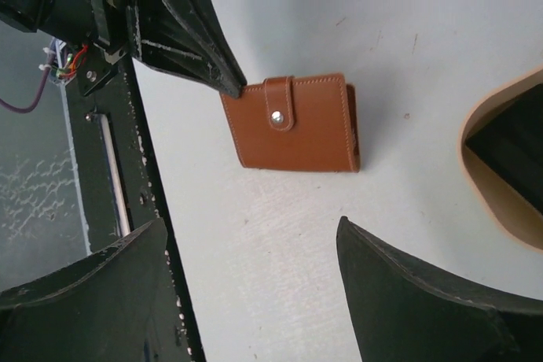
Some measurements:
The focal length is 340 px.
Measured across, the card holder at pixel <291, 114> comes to 10 cm.
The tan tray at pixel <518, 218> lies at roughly 21 cm from the camera.
